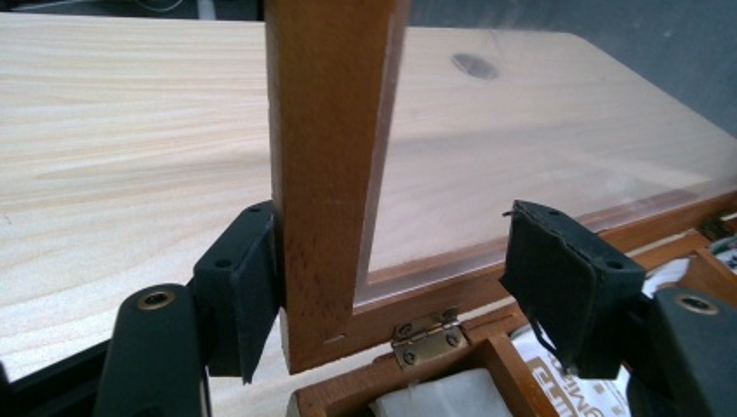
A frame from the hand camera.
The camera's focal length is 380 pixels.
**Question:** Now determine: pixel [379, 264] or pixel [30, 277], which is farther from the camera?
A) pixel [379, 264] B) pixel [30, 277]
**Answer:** B) pixel [30, 277]

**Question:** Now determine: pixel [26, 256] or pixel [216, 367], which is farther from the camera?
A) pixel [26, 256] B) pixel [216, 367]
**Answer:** A) pixel [26, 256]

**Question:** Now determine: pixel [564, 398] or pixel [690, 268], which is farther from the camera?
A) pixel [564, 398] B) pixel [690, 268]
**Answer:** B) pixel [690, 268]

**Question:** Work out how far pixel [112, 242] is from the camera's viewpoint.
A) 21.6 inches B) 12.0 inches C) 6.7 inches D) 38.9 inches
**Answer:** C) 6.7 inches

